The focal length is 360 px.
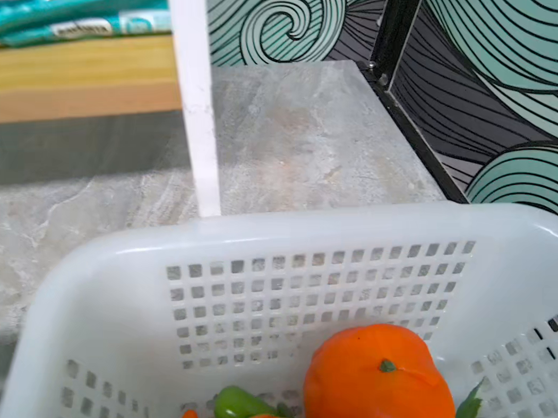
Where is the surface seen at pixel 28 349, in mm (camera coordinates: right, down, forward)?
(-92, 48, 121)

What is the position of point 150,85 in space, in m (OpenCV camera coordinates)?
(-0.048, -0.042, 0.134)

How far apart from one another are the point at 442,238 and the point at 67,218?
28.0 cm

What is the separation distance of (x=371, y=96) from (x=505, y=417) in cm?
35.5

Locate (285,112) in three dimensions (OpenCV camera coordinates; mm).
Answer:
(6, -102, 424)

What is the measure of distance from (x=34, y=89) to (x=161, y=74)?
4.5cm

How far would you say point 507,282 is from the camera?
0.209m

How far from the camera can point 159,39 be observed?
150 mm

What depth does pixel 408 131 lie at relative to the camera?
510mm

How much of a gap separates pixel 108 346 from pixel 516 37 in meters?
0.427

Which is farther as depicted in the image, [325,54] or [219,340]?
[325,54]

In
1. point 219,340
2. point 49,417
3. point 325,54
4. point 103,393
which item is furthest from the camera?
point 325,54

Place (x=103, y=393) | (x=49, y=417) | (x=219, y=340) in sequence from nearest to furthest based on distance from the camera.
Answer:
(x=49, y=417) < (x=103, y=393) < (x=219, y=340)

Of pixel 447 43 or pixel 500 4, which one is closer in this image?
pixel 500 4

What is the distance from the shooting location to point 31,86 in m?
0.125

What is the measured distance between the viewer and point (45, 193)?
304 millimetres

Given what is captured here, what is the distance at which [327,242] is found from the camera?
0.182m

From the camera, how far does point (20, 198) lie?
0.976 ft

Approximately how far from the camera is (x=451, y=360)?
9.31 inches

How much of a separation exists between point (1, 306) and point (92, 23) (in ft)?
0.669

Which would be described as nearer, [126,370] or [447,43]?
[126,370]

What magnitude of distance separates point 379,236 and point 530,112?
0.274 metres

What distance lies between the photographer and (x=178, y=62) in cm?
12.6
